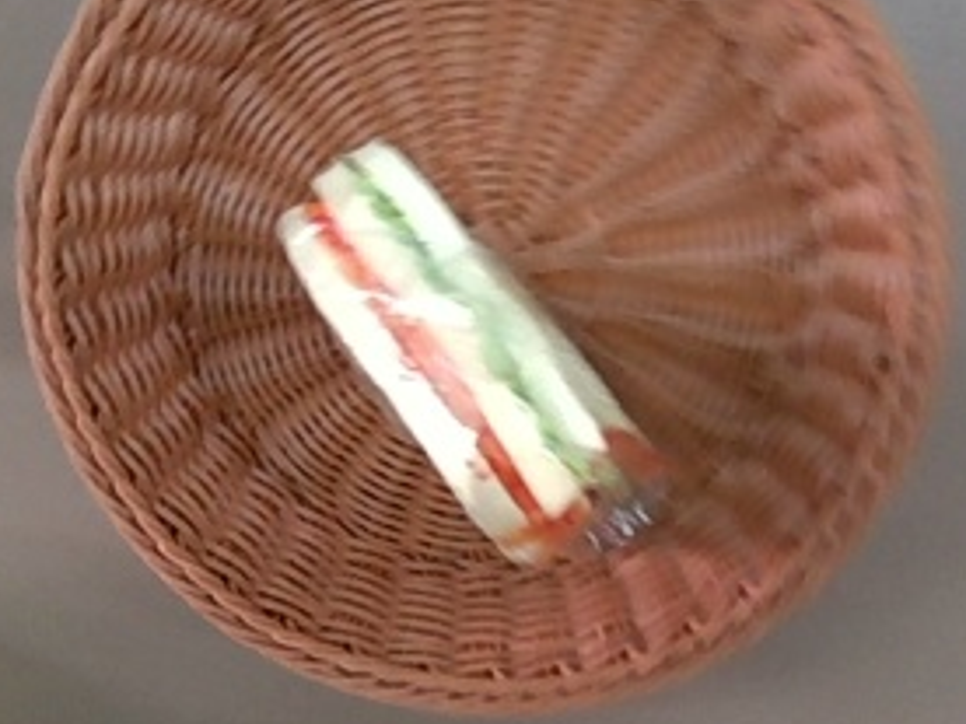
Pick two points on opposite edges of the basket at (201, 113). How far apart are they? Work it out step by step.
True size ≈ 29.4 cm
Edge pixels: (19, 255), (950, 255)
Size in the image = 950 − 19 = 931 px
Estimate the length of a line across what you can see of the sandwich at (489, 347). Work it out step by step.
True size ≈ 5.3 cm
Edge pixels: (397, 416), (540, 309)
Size in the image = √((540 − 397)² + (416 − 309)²) = 179 px
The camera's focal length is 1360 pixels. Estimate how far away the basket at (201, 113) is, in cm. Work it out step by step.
Distance from the camera = focal length × true size / size in the image = 1360 × 29.4 / 931 = 42.9 cm
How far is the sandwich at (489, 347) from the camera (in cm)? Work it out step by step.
Distance from the camera = focal length × true size / size in the image = 1360 × 5.3 / 179 = 40.3 cm
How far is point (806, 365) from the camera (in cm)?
46.4
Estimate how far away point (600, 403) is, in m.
0.395
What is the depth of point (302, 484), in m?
0.493
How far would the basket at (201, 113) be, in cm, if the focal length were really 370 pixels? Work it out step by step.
Distance from the camera = focal length × true size / size in the image = 370 × 29.4 / 931 = 11.7 cm
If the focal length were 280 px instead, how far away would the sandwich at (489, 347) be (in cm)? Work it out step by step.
Distance from the camera = focal length × true size / size in the image = 280 × 5.3 / 179 = 8.3 cm
